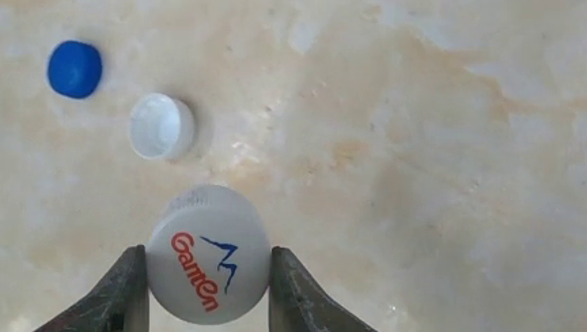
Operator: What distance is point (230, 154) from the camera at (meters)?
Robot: Depth: 0.269 m.
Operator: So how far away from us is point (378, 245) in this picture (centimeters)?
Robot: About 23.8 cm.
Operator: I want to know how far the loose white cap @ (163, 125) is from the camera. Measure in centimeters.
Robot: I'd say 27.7 cm.
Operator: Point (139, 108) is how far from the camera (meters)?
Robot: Close to 0.276 m.
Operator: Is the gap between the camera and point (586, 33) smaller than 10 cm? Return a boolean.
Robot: false
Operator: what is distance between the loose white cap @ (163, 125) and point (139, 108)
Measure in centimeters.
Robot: 1.4 cm
